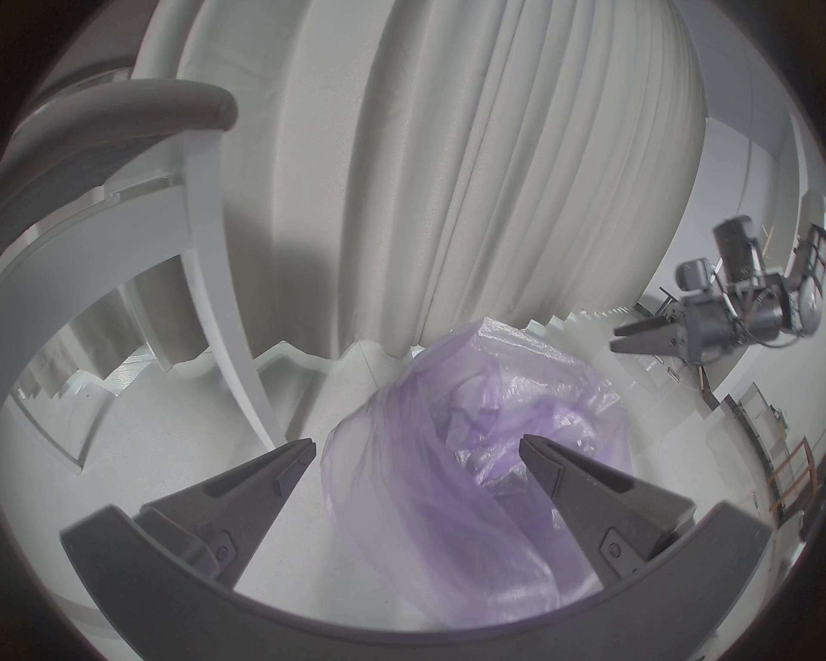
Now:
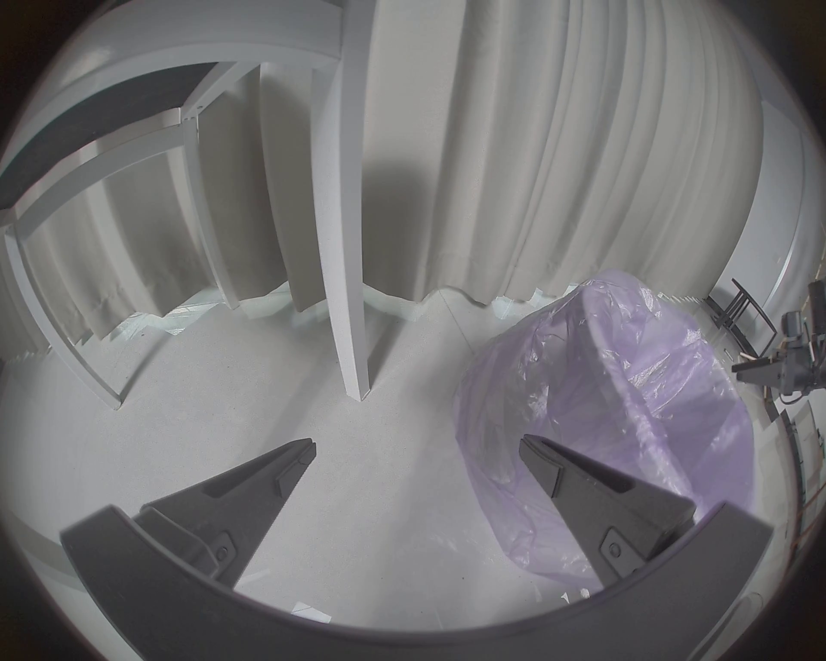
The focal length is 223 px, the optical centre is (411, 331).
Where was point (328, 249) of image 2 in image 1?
[229, 373]
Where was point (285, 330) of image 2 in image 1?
[215, 392]
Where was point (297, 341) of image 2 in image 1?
[228, 405]
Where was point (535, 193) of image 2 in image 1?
[438, 257]
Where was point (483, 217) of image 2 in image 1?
[390, 280]
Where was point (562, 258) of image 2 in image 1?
[473, 304]
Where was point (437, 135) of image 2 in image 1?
[336, 217]
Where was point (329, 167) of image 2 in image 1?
[213, 325]
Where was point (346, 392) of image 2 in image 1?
hidden
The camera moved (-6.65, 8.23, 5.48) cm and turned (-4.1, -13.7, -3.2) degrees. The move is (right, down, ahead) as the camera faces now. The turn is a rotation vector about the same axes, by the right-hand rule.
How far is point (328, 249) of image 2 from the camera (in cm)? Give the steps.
Match in image 1: (229, 373)
Lens distortion: too large to triangulate
Depth by eye: about 16.2 cm
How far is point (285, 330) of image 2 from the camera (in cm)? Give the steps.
Match in image 1: (215, 392)
Lens distortion: too large to triangulate
Depth by eye: about 40.4 cm
